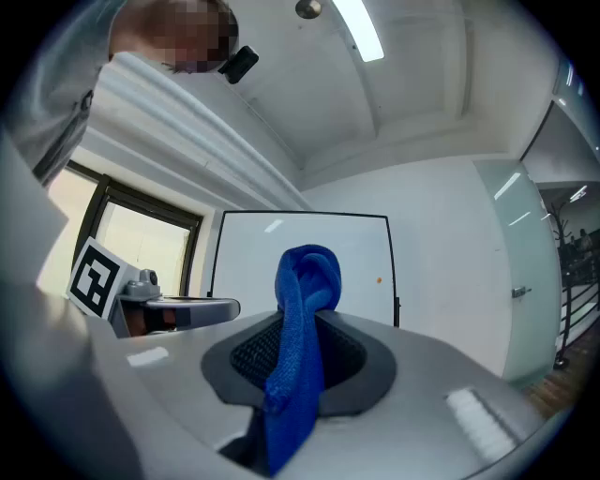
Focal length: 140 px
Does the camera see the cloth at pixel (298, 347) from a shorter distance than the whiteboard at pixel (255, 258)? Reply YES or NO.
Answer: YES.
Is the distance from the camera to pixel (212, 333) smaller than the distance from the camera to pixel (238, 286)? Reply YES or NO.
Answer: YES.
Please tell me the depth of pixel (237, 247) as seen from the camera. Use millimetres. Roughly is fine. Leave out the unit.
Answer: 917
